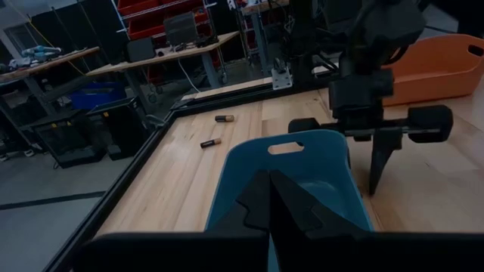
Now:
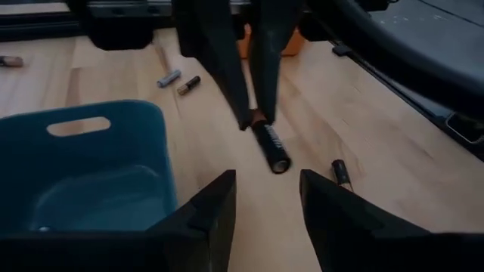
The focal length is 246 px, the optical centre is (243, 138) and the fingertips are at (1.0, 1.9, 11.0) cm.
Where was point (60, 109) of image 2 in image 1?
[277, 135]
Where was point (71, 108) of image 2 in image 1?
[283, 135]
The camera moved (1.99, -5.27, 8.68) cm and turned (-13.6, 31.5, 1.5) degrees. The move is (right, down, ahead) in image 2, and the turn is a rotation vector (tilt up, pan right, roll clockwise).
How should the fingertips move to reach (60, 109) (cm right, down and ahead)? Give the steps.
Match in image 1: (277, 135)
Lens distortion: small
With the camera's turn undone = (277, 135) rotated by (13.6, -31.5, -1.5) degrees = (132, 72)
Parallax in x = 132 − 60 = 72 px
Pixels from centre = 132 − 243 = -111 px
Depth = (focal length × move right − pixels from centre × move ahead) / parallax = (246 × 1.99 − (-111) × 8.68) / 72 = (489.54 − (-963.48)) / 72 = 1453.02 / 72 = 20.2 cm
Right of the camera ≈ -15.3 cm
Down from the camera ≈ -2.4 cm
From the fingertips = (right, down, depth) − fingertips = (-15.3, -2.4, 20.2) − (1.0, 1.9, 11.0) = (-16.3, -4.3, 9.2) cm
Is that point where the fingertips would close? no
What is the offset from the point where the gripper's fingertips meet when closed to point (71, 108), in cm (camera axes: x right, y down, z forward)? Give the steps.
Match in image 1: (283, 135)
Lens distortion: small
With the camera's turn undone = (283, 135) rotated by (13.6, -31.5, -1.5) degrees = (140, 72)
Parallax in x = 140 − 71 = 69 px
Pixels from centre = 140 − 243 = -103 px
Depth = (focal length × move right − pixels from centre × move ahead) / parallax = (246 × 1.99 − (-103) × 8.68) / 69 = (489.54 − (-894.04)) / 69 = 1383.58 / 69 = 20.1 cm
Right of the camera ≈ -14.3 cm
Down from the camera ≈ -2.5 cm
From the fingertips = (right, down, depth) − fingertips = (-14.3, -2.5, 20.1) − (1.0, 1.9, 11.0) = (-15.3, -4.4, 9.1) cm
Is that point where the fingertips would close? no
